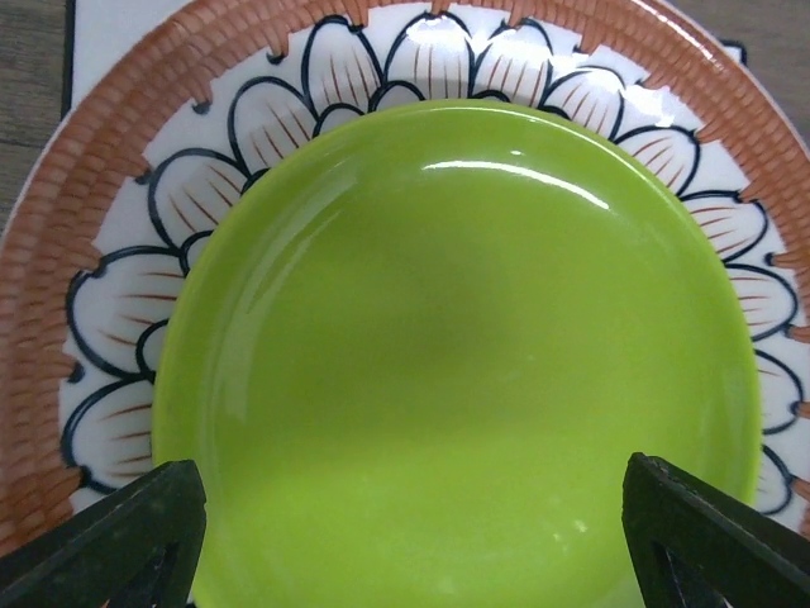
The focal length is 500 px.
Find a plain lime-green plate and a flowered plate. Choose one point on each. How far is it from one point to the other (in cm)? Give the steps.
Plain lime-green plate: pixel (457, 309), depth ≈ 13.0 cm
Flowered plate: pixel (237, 81), depth ≈ 11.1 cm
Gap in the image plane ≈ 7.3 cm
Depth gap = 13.0 - 11.1 = 1.9 cm
Total distance = √(gap in the image plane² + depth gap²) = √(7.3² + 1.9²) = 7.5 cm
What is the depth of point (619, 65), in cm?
13.5
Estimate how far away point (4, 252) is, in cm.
8.7
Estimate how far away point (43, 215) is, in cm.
9.0
